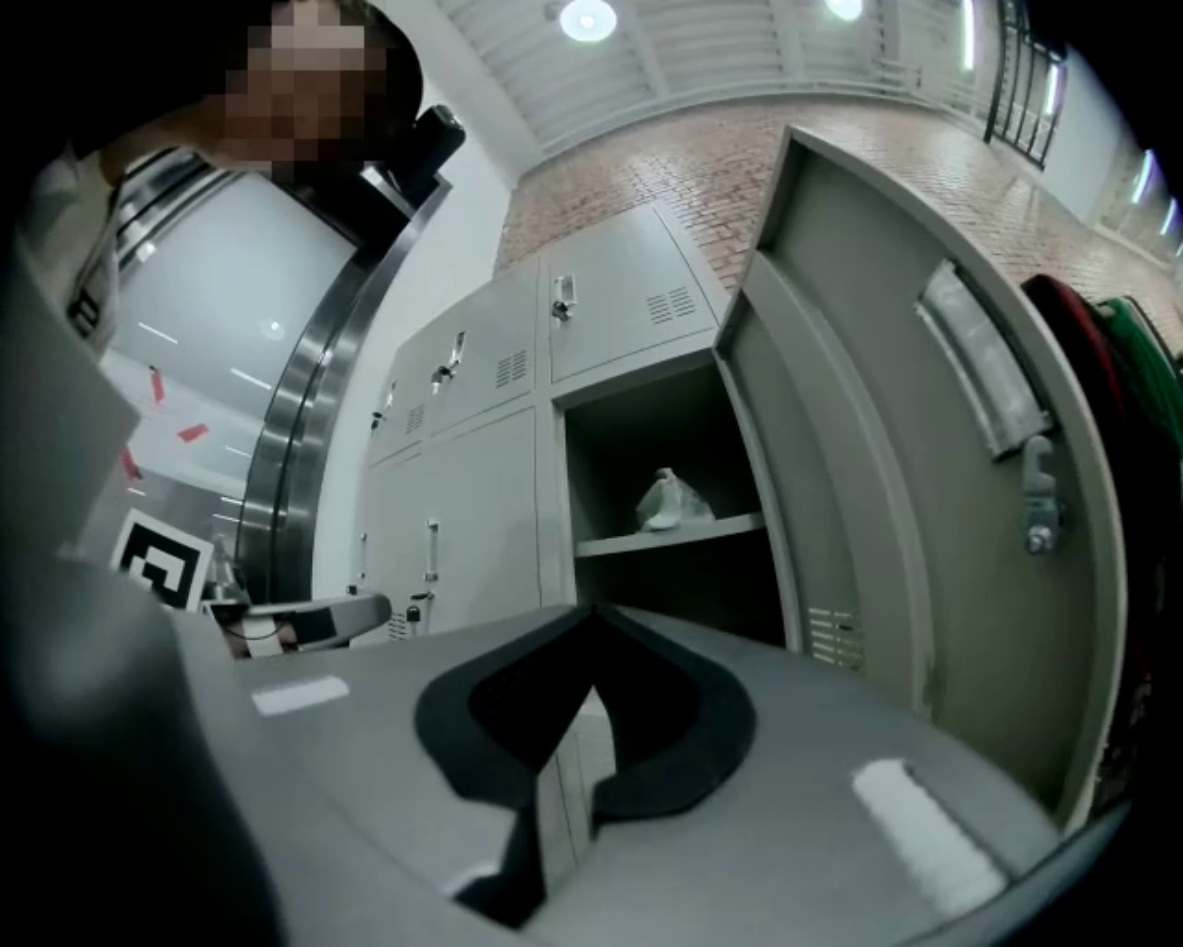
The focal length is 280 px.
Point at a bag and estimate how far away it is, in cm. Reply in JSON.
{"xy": [671, 498], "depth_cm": 34.5}
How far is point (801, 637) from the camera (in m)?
0.205
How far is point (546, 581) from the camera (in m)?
0.330
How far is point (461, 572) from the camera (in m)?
0.389
